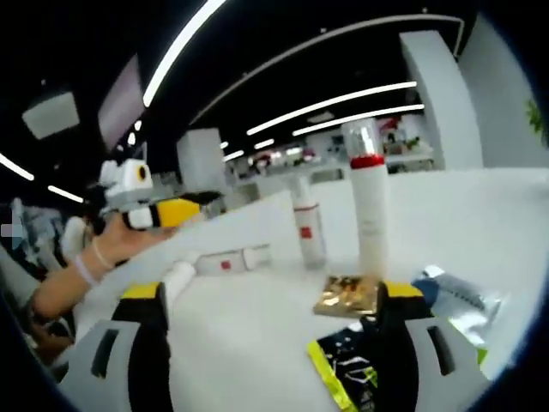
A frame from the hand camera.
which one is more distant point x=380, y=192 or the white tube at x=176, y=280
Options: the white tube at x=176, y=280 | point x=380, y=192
the white tube at x=176, y=280
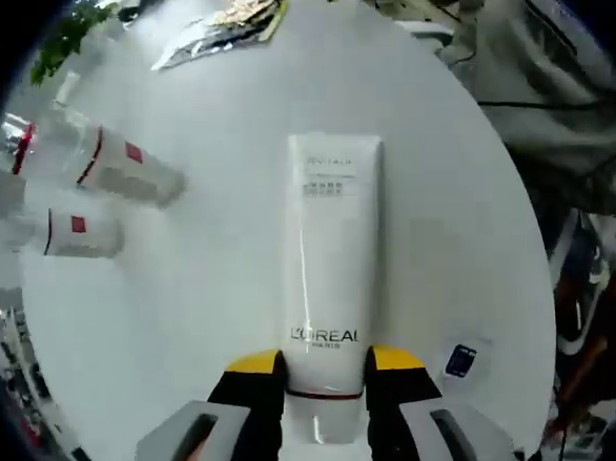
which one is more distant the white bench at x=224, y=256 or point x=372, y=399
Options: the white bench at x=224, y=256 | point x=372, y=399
the white bench at x=224, y=256
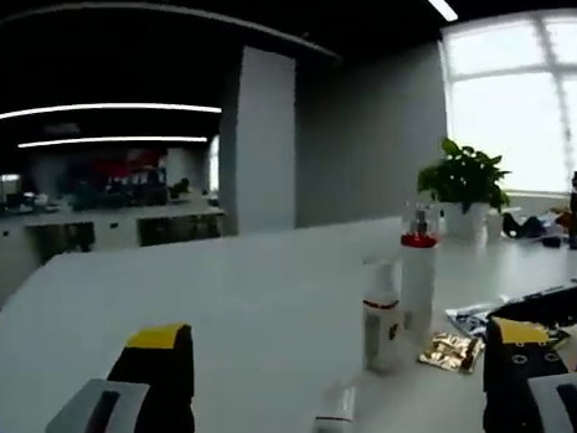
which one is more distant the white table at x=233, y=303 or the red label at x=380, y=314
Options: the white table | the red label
the white table
